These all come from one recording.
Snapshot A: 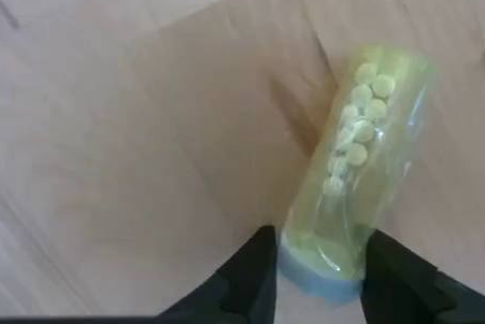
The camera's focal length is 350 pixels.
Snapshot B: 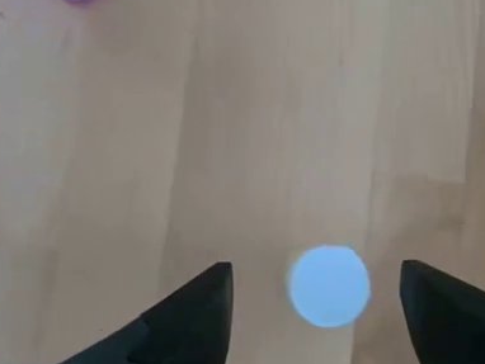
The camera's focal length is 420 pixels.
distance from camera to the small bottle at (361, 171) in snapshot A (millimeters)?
Its depth is about 97 millimeters.
